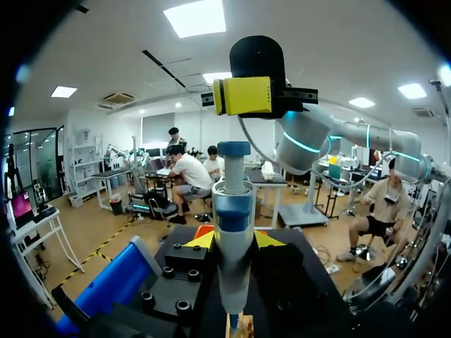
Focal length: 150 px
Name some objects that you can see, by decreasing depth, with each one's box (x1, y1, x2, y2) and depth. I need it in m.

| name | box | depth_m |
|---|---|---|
| blue plastic container | [110, 177, 118, 189] | 3.692 |
| black office chair | [195, 192, 212, 223] | 2.408 |
| laptop | [151, 158, 171, 176] | 2.401 |
| white plastic bag | [261, 161, 275, 181] | 2.205 |
| white plastic bag | [109, 193, 121, 204] | 2.165 |
| black trash bin | [110, 200, 123, 215] | 2.149 |
| black office chair | [149, 199, 178, 227] | 1.528 |
| orange plastic tray | [194, 225, 267, 239] | 0.619 |

